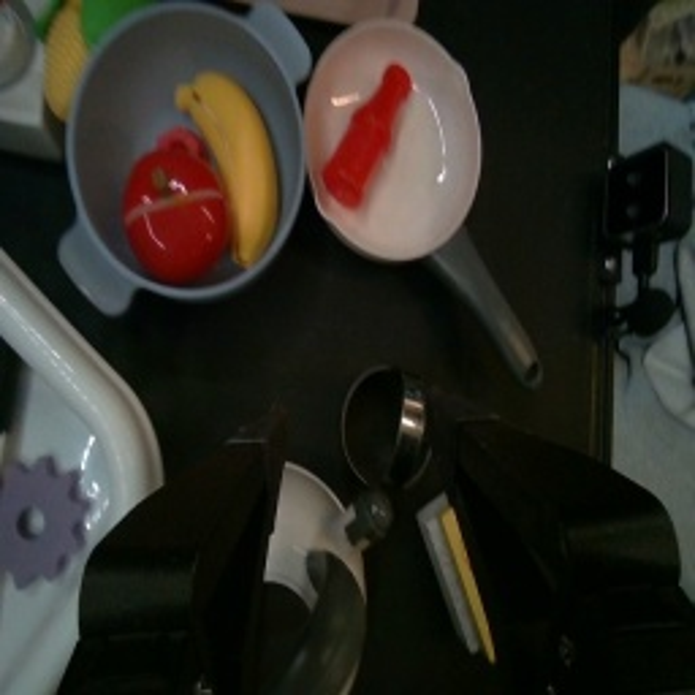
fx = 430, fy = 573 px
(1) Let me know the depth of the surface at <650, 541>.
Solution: It's roughly 7.2 cm from the lens.
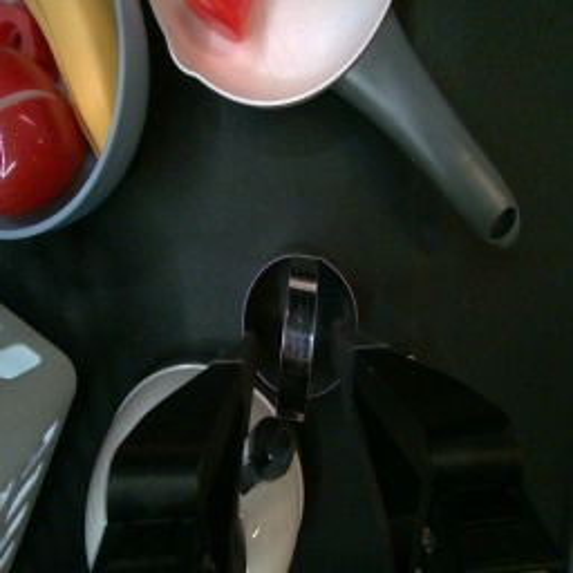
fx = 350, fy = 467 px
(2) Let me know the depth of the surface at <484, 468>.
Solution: It's roughly 7.1 cm from the lens.
